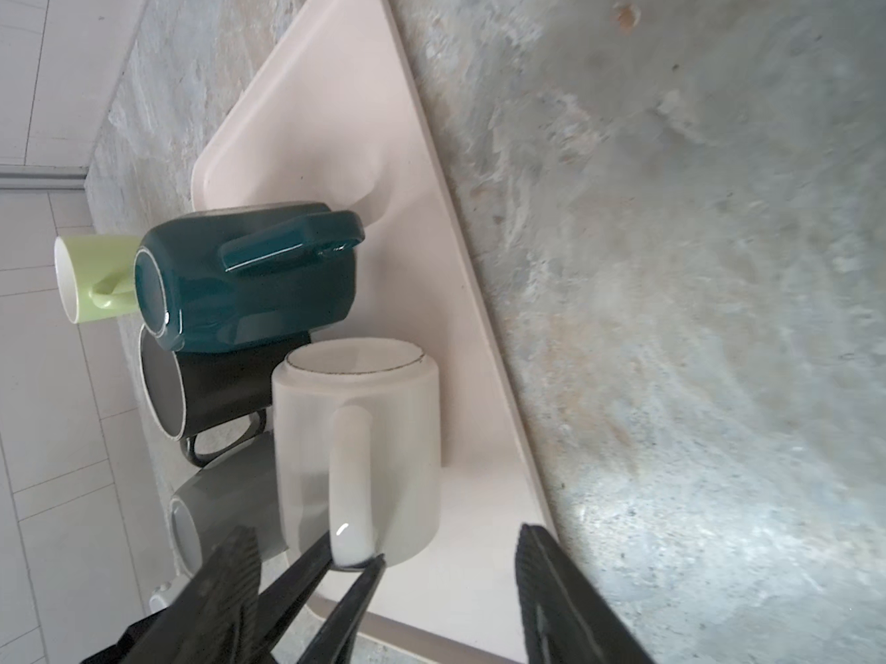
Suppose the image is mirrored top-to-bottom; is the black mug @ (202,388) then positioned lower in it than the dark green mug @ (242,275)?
no
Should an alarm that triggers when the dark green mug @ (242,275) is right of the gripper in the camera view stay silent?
yes
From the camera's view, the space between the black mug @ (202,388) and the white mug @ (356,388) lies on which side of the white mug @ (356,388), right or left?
left
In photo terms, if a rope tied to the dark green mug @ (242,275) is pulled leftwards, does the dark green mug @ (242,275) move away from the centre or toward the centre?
away from the centre
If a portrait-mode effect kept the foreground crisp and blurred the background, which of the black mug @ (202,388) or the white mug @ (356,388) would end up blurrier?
the black mug
